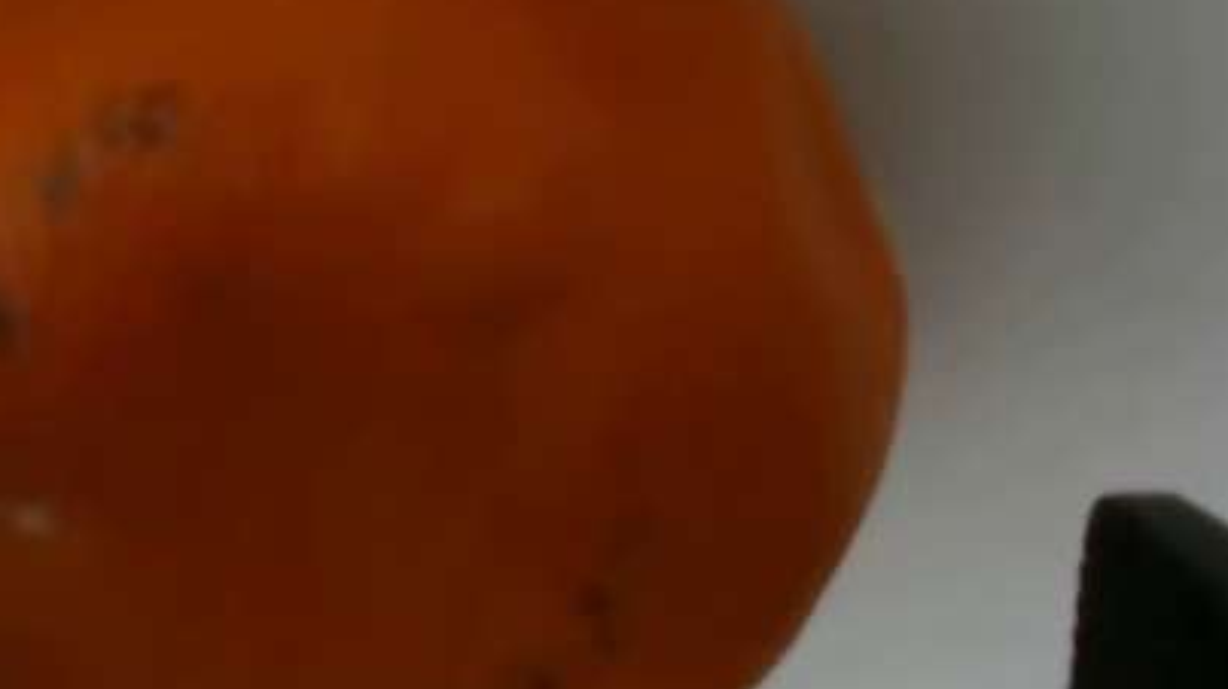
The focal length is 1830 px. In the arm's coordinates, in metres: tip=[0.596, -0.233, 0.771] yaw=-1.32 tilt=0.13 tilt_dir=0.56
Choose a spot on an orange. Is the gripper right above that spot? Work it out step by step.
Orange: pixel (361, 315)
Going straight down, the gripper lands at: (437, 611)
Offset right in the picture ≈ -0.004 m
Offset up in the picture ≈ 0.023 m
Picture right, in the arm's axes = (cos(yaw), sin(yaw)) = (cos(-1.32), sin(-1.32)) = (0.248, -0.969)
Picture up, in the arm's axes = (-sin(yaw), cos(yaw)) = (0.969, 0.248)
Move = offset right * picture right + offset up * picture up = -0.004 * (0.248, -0.969) + 0.023 * (0.969, 0.248) = (0.021, 0.010) m
Goal = tip + move = (0.596, -0.233) + (0.021, 0.010) = (0.617, -0.223) m
Distance to move = sqrt(0.021^2 + 0.010^2) = 0.023 m
Lined up (within 0.02 m)? 0.023 >= 0.02, so no
